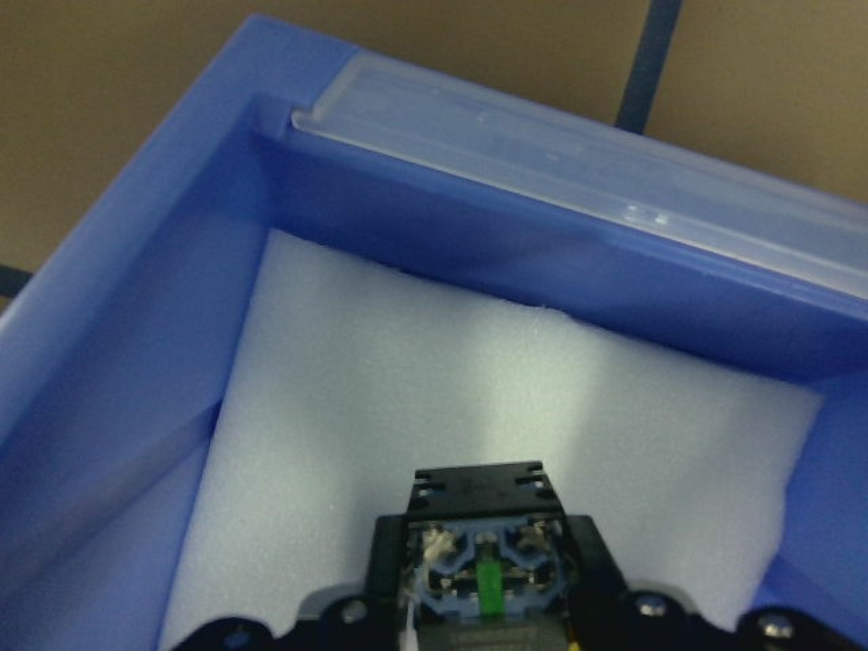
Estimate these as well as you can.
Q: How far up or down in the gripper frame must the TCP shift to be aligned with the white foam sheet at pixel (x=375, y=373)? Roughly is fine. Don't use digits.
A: up: four centimetres
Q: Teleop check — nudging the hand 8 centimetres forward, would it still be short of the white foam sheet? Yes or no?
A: no
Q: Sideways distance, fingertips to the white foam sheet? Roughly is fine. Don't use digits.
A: left: three centimetres
